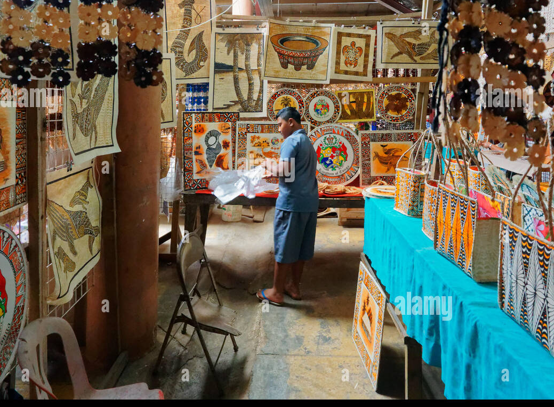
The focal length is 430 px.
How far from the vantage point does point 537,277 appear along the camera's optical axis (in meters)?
1.37

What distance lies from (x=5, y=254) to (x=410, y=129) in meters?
4.32

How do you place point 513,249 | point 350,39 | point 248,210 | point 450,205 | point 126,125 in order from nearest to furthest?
point 513,249 < point 450,205 < point 126,125 < point 350,39 < point 248,210

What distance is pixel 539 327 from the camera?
1.38m

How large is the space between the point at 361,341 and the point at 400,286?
68 cm

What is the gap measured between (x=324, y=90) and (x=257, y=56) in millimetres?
960

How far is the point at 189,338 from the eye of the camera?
3645 mm

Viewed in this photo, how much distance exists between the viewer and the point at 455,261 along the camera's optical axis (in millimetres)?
2086

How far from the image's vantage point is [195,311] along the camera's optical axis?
10.8ft

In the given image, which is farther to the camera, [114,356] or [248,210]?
[248,210]

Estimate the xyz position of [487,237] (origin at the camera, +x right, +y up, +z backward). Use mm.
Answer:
(898, -146, -1850)

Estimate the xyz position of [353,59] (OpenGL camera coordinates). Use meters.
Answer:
(0.77, 1.47, -4.31)

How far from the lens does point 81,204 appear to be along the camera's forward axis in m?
2.35

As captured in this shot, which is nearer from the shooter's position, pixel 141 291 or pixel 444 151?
pixel 141 291

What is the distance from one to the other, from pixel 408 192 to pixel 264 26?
2.29 meters

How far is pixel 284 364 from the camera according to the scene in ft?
10.2

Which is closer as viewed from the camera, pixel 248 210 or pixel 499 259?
pixel 499 259

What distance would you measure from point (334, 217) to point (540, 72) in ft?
22.0

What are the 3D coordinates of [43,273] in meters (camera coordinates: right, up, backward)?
(-1.04, -0.31, -1.88)

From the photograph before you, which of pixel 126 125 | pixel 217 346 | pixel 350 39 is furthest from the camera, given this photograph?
pixel 350 39

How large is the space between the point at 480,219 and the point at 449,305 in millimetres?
390

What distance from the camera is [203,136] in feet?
15.3

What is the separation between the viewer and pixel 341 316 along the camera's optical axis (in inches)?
154
